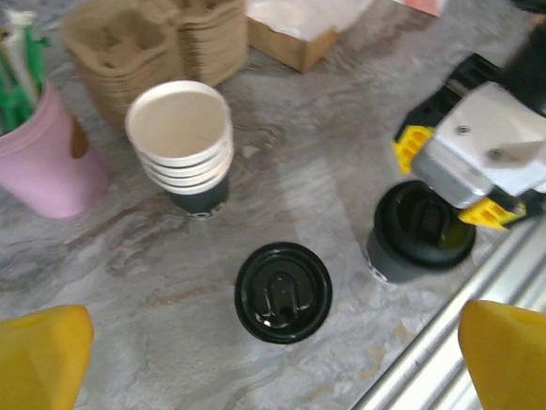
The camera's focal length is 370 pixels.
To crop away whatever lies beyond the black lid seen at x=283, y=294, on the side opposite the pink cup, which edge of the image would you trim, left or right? right
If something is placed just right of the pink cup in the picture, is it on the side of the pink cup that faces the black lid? yes
